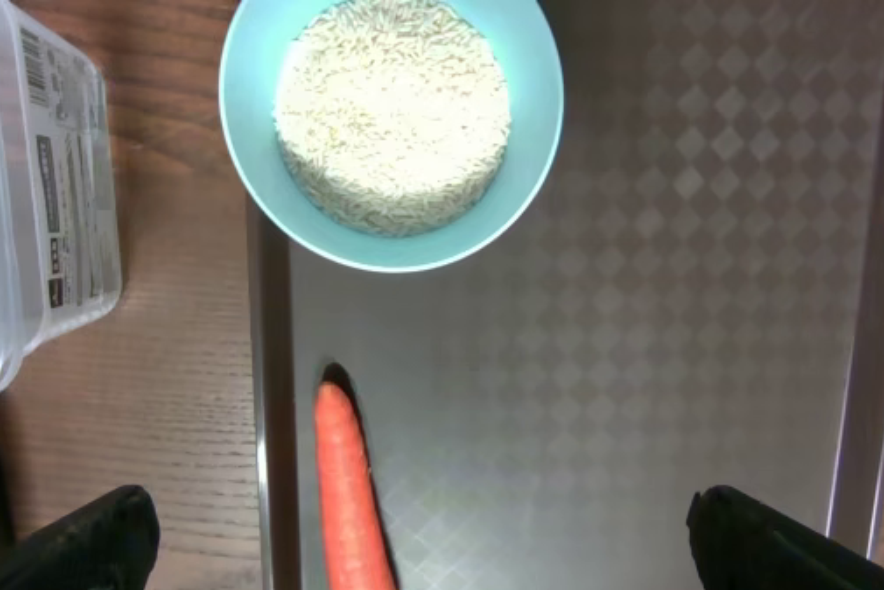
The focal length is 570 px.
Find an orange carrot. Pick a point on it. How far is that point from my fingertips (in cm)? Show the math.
Where the fingertips would meet: pixel (422, 516), depth ≈ 9.5 cm
Orange carrot: pixel (359, 571), depth ≈ 25.0 cm
Forward = object depth - fingertip depth = 25.0 - 9.5 = 15.5 cm
Right of the fingertips ≈ -2.9 cm
Down from the fingertips ≈ 7.9 cm
Total distance = √(forward² + right² + down²) = √(15.5² + (-2.9)² + 7.9²) = 17.6 cm
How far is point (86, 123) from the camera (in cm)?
21.3
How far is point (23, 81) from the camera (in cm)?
17.1
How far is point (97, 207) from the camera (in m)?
0.219
